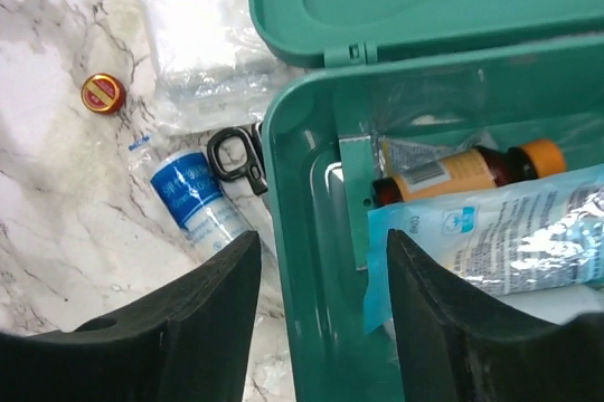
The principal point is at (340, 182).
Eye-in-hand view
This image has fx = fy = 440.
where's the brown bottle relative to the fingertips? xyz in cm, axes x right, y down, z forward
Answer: [7.4, -2.6, 7.2]
